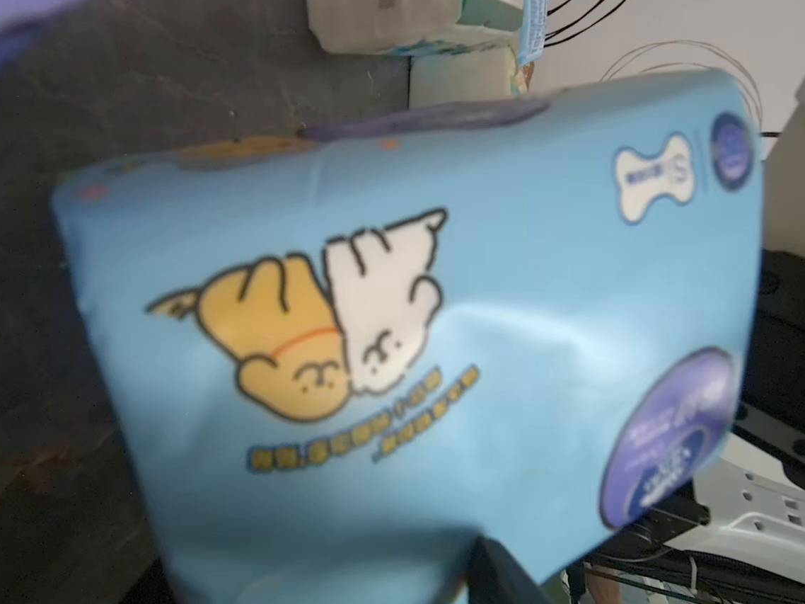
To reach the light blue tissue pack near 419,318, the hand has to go right.
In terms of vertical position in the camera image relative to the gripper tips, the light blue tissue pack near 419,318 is further up.
